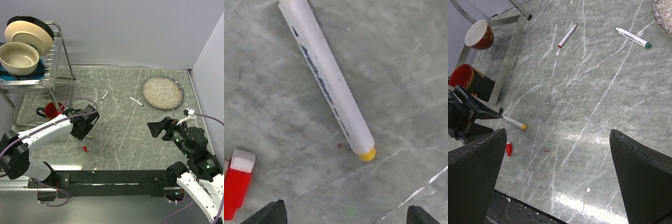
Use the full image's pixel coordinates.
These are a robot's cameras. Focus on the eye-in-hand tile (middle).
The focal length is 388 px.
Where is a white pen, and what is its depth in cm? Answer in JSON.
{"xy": [323, 70], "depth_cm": 18.7}
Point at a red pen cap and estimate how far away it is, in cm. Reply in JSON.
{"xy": [235, 184], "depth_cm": 20.6}
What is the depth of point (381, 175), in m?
0.236
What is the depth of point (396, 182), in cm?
24.1
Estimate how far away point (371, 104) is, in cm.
21.2
